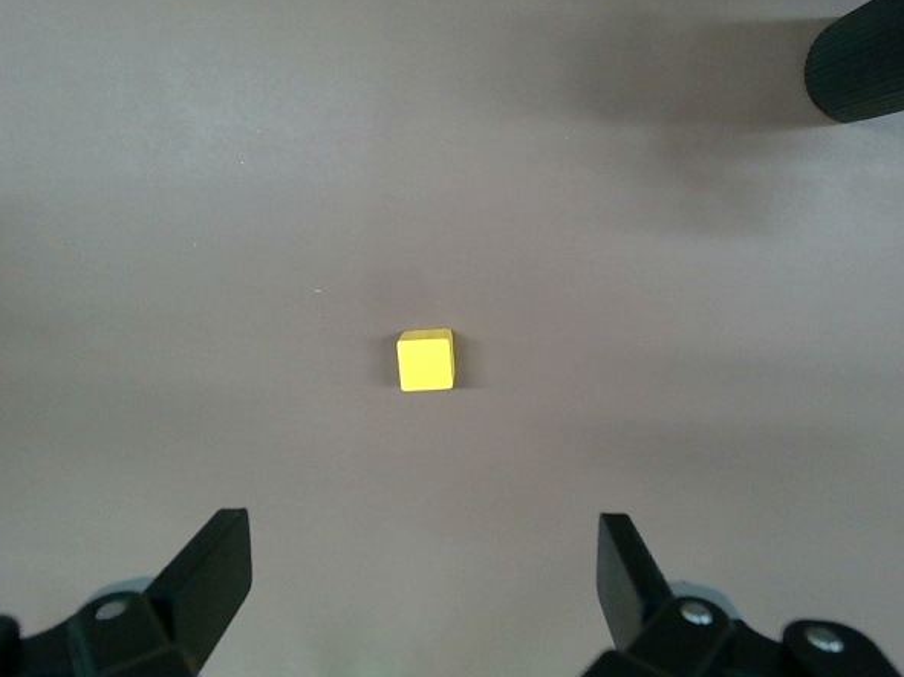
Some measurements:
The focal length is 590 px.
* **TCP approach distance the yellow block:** 390 mm
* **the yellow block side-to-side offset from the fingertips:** left 26 mm
